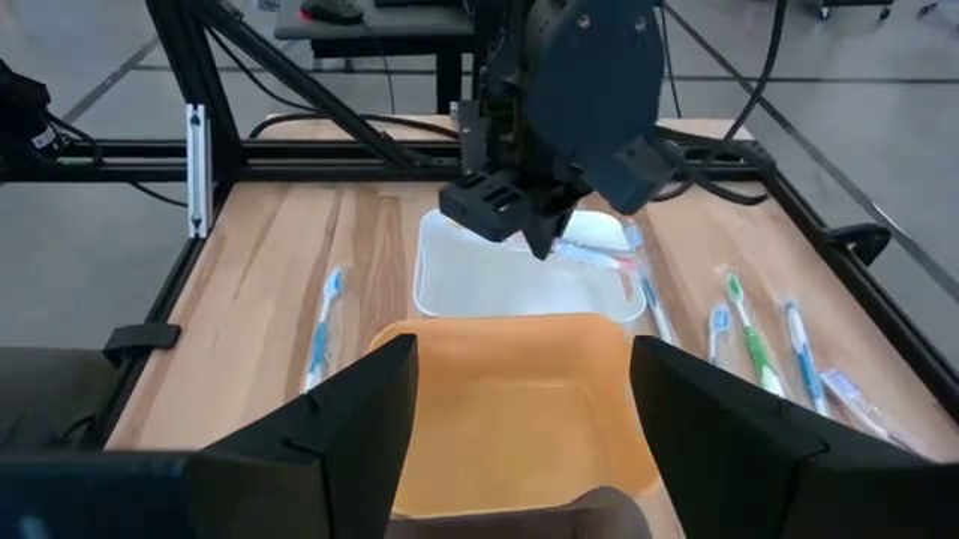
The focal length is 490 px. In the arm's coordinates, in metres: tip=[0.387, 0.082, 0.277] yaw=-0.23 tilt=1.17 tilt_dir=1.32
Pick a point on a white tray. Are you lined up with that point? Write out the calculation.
White tray: at (448, 285)
Spot straight below the gripper: below the picture
Offset right in the picture ≈ -0.032 m
Offset up in the picture ≈ 0.293 m
Picture right, in the arm's axes = (cos(yaw), sin(yaw)) = (cos(-0.23), sin(-0.23)) = (0.974, -0.228)
Picture up, in the arm's axes = (-sin(yaw), cos(yaw)) = (0.228, 0.974)
Move = offset right × picture right + offset up × picture up = -0.032 × (0.974, -0.228) + 0.293 × (0.228, 0.974) = (0.036, 0.293) m
New position = tip + move = (0.387, 0.082) + (0.036, 0.293) = (0.423, 0.375) m
Length of the move = √(0.036² + 0.293²) = 0.295 m
Lined up (within 0.02 m)? 0.295 ≥ 0.02, so no
